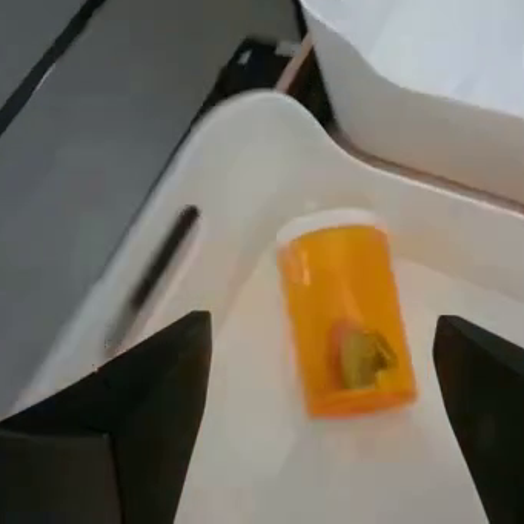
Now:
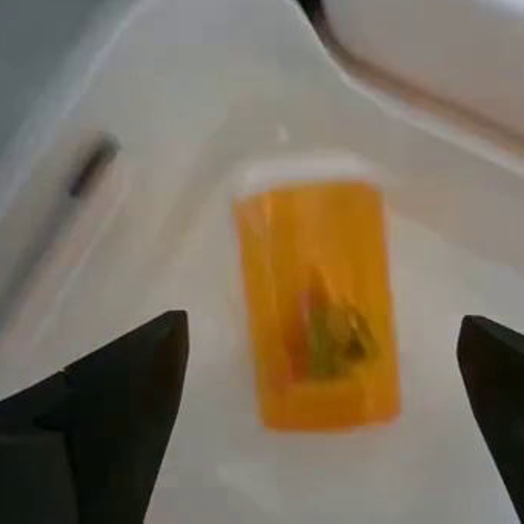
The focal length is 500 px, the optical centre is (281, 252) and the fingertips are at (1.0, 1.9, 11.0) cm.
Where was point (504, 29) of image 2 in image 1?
[463, 120]
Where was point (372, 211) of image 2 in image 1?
[381, 247]
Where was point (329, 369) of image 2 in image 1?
[361, 379]
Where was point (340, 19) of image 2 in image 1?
[349, 128]
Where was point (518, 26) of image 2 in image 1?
[472, 117]
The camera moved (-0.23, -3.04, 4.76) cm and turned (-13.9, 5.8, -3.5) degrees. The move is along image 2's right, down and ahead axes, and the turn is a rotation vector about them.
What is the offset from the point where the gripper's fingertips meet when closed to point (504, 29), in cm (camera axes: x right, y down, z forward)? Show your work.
Same point in image 1: (463, 120)
Lens distortion: small
With the camera's turn undone = (463, 120) rotated by (13.9, -5.8, 3.5) degrees = (434, -3)
Disparity in x = 434 − 504 = -70 px
Pixels from centre = 434 − 281 = 153 px
Depth = (focal length × move right − pixels from centre × move ahead) ÷ disparity = (500 × (-0.23) − 153 × 4.76) ÷ (-70) = (-115 − 728.28) ÷ (-70) = -843.28 ÷ (-70) = 12.0 cm
Right of the camera = (x − centre x) × depth ÷ focal length = (504 − 281) × 12.0 ÷ 500 = 5.4 cm
Down from the camera = (y − centre y) × depth ÷ focal length = (29 − 252) × 12.0 ÷ 500 = -5.4 cm
Offset = (right, down, depth) − fingertips = (5.4, -5.4, 12.0) − (1.0, 1.9, 11.0) = (4.4, -7.3, 1.0) cm
Between the fingers? no
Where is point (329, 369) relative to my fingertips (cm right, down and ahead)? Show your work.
Same point in image 1: (361, 379)
Lens distortion: small
With the camera's turn undone = (361, 379) rotated by (13.9, -5.8, 3.5) degrees = (304, 257)
Disparity in y = 257 − 369 = -112 px
Pixels from centre = 257 − 252 = 5 px
Depth = (focal length × move down − pixels from centre × move ahead) ÷ disparity = (500 × (-3.04) − 5 × 4.76) ÷ (-112) = (-1520 − 23.8) ÷ (-112) = -1543.8 ÷ (-112) = 13.8 cm
Right of the camera = (x − centre x) × depth ÷ focal length = (329 − 281) × 13.8 ÷ 500 = 1.3 cm
Down from the camera = (y − centre y) × depth ÷ focal length = (369 − 252) × 13.8 ÷ 500 = 3.2 cm
Offset = (right, down, depth) − fingertips = (1.3, 3.2, 13.8) − (1.0, 1.9, 11.0) = (0.3, 1.3, 2.8) cm
Between the fingers? no
